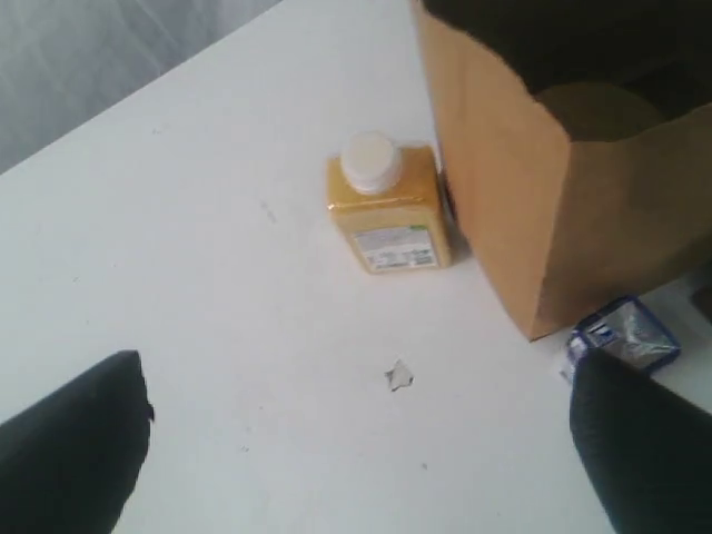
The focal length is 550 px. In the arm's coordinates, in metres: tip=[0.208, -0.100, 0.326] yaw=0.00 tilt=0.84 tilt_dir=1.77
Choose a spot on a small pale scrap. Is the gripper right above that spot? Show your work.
Small pale scrap: pixel (397, 377)
Where the gripper would land: (452, 478)
Error right in the picture ≈ -0.039 m
Error up in the picture ≈ 0.076 m
Picture right, in the arm's axes = (cos(yaw), sin(yaw)) = (cos(0.00), sin(0.00)) = (1.000, 0.000)
Picture up, in the arm's axes = (-sin(yaw), cos(yaw)) = (0.000, 1.000)
Move = error right × picture right + error up × picture up = -0.039 × (1.000, 0.000) + 0.076 × (0.000, 1.000) = (-0.039, 0.076) m
Goal = tip + move = (0.208, -0.100) + (-0.039, 0.076) = (0.169, -0.024) m
Distance to move = √((-0.039)² + 0.076²) = 0.085 m
Lined up (within 0.02 m)? 0.085 ≥ 0.02, so no
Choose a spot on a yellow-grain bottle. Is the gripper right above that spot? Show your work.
Yellow-grain bottle: pixel (384, 206)
Where the gripper would land: (452, 478)
Error right in the picture ≈ -0.027 m
Error up in the picture ≈ 0.165 m
Picture right, in the arm's axes = (cos(yaw), sin(yaw)) = (cos(0.00), sin(0.00)) = (1.000, 0.000)
Picture up, in the arm's axes = (-sin(yaw), cos(yaw)) = (0.000, 1.000)
Move = error right × picture right + error up × picture up = -0.027 × (1.000, 0.000) + 0.165 × (0.000, 1.000) = (-0.027, 0.165) m
Goal = tip + move = (0.208, -0.100) + (-0.027, 0.165) = (0.181, 0.065) m
Distance to move = √((-0.027)² + 0.165²) = 0.167 m
Lined up (within 0.02 m)? 0.167 ≥ 0.02, so no
